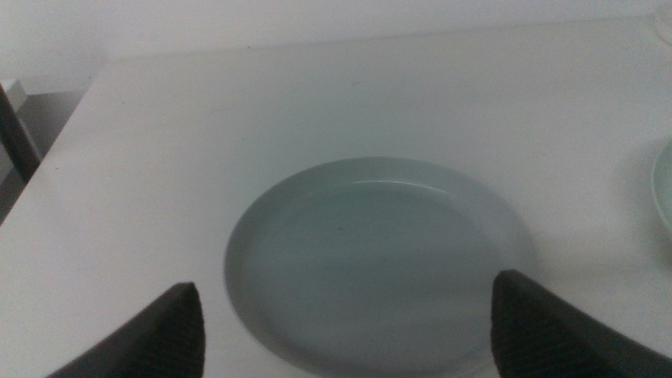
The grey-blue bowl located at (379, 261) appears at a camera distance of 305 millimeters.
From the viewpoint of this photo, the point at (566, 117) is 442 millimeters away.
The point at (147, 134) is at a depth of 447 millimeters.
